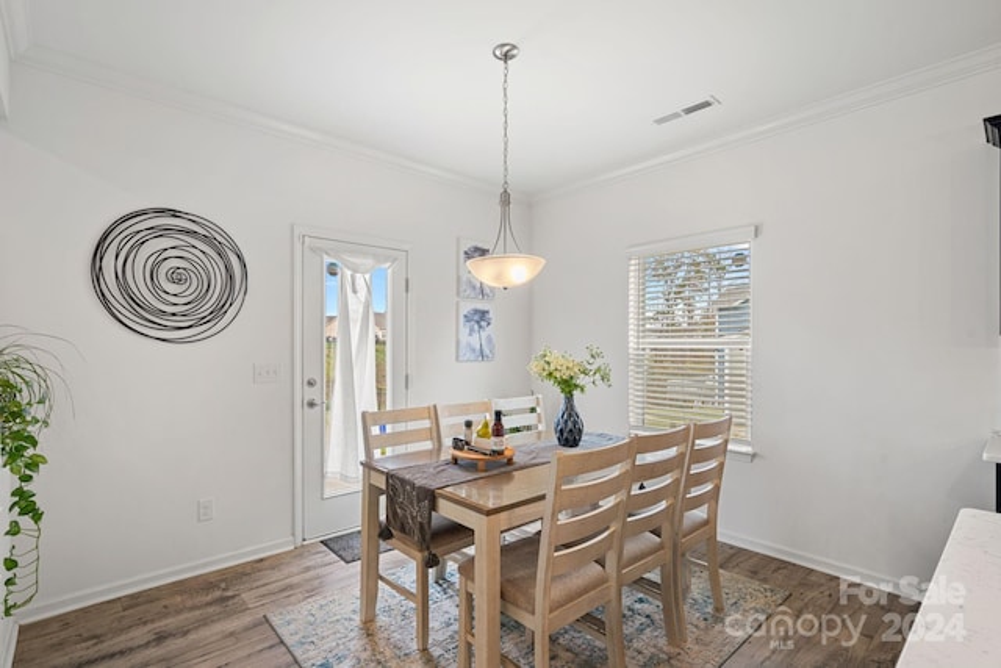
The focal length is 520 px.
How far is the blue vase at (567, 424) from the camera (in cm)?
277.9
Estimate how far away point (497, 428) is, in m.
2.441
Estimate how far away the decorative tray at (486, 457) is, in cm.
240.2
